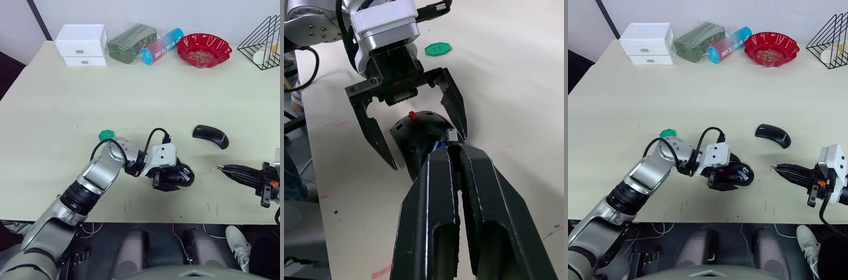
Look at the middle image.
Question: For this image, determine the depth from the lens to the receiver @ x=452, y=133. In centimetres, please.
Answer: 11.5

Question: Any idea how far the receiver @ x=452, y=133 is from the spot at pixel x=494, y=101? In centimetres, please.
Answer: 18.1

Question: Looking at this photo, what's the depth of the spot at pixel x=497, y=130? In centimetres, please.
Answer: 24.0

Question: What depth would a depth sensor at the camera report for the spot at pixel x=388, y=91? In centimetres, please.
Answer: 23.1

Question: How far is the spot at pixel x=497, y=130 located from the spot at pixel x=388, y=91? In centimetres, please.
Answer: 11.9

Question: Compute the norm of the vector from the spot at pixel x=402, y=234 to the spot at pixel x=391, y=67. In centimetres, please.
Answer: 17.8

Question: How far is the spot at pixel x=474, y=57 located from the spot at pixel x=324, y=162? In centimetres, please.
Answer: 27.4

